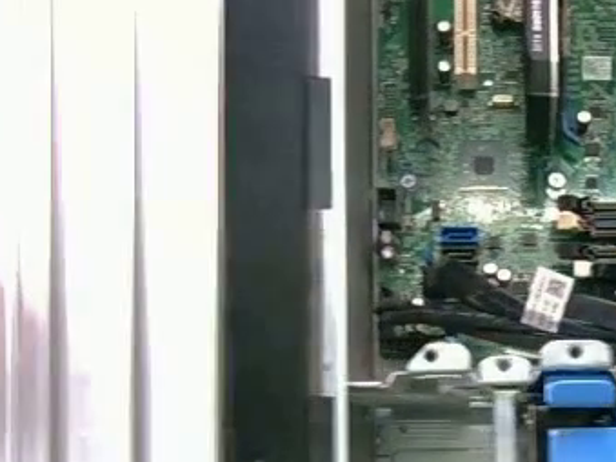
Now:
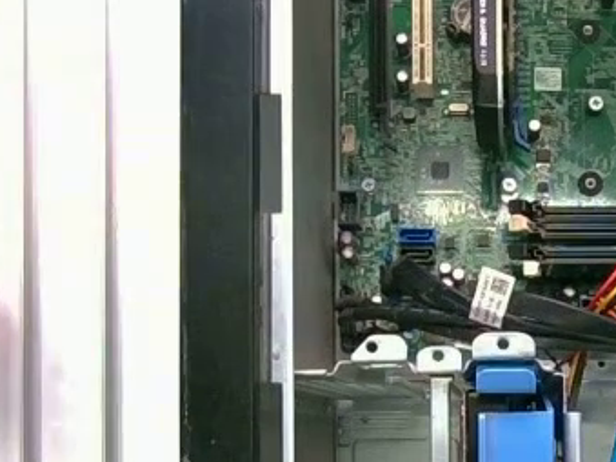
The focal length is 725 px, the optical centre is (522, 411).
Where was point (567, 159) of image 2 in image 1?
out of view
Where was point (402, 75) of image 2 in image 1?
[444, 65]
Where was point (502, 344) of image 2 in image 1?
[575, 353]
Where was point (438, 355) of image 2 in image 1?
[504, 365]
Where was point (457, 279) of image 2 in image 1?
[502, 280]
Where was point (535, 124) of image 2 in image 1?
[584, 116]
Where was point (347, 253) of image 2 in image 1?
[387, 253]
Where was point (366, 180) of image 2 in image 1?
[405, 177]
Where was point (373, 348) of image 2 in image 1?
[432, 357]
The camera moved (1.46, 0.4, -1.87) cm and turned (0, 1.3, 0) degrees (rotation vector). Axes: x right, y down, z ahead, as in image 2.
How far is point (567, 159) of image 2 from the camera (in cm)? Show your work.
Same point in image 1: out of view, so can't triangulate
Depth by eye ~ 34.5 cm
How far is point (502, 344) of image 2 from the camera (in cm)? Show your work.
Same point in image 1: (575, 353)
Lens distortion: small
Without the rotation = (575, 353) rotated by (0, -1.3, 0) degrees = (558, 353)
Parallax in x = 558 - 502 = 56 px
Pixels from centre = 558 - 522 = 36 px
Depth = (focal length * move right - pixels from centre * move ahead) / parallax = (725 * 1.46 - 36 * (-1.87)) / 56 = (1058.5 - (-67.32)) / 56 = 1125.82 / 56 = 20.1 cm
